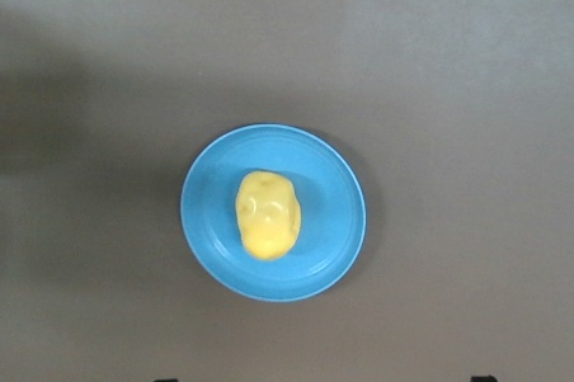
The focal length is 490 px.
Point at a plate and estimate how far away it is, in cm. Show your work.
Location: (323, 255)
Edges: (207, 146), (339, 278)
Size in pixels = √((339 − 207)² + (278 − 146)²) = 187 px
True size ≈ 19.9 cm
Depth = focal length × true size ÷ size in pixels = 490 × 19.9 ÷ 187 = 52.1 cm
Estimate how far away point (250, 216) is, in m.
0.491
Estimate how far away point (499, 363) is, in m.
0.589
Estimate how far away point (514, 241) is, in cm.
54.2
